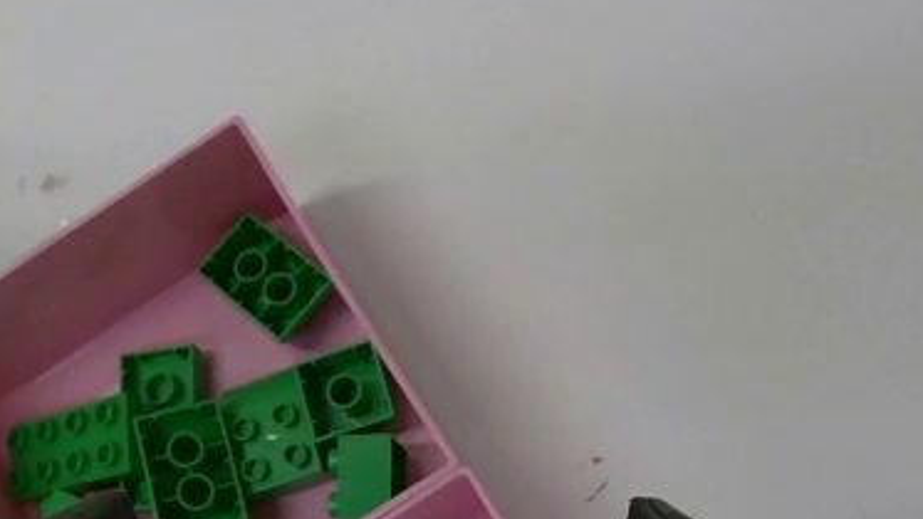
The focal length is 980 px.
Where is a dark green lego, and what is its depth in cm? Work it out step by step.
Location: (273, 280)
Endpoints: (241, 308), (294, 246)
Size in pixels = √((294 - 241)² + (308 - 246)²) = 82 px
True size ≈ 3.2 cm
Depth = focal length · true size / size in pixels = 980 · 3.2 / 82 = 38.2 cm
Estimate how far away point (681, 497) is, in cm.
35.0
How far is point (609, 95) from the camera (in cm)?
39.4
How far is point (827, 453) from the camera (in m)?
0.34
